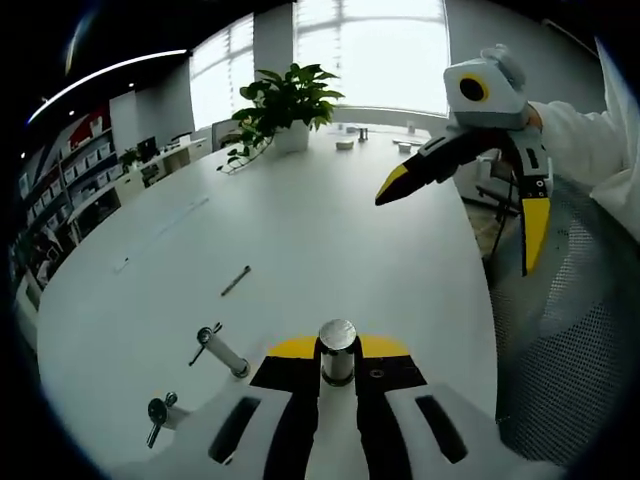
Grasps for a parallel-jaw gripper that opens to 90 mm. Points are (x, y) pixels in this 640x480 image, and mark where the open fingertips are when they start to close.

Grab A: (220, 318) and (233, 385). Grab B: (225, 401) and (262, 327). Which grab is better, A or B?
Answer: A

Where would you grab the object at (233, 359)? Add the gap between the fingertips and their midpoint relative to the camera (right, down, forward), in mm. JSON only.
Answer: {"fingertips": [[201, 383], [245, 319]], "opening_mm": 68, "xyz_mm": [-85, 82, 132]}

